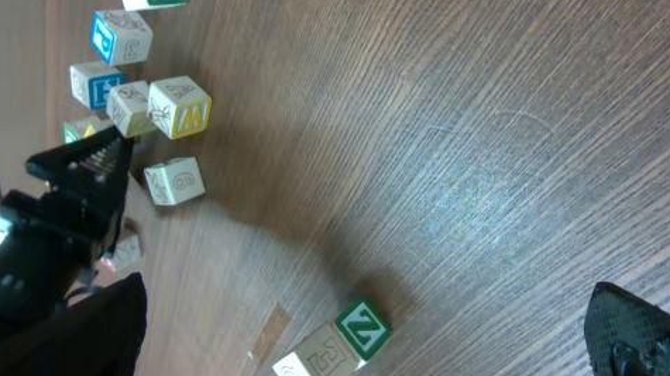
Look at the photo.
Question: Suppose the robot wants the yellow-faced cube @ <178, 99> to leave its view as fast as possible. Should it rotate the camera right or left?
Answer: Right

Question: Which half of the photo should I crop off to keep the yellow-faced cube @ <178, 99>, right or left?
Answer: Right

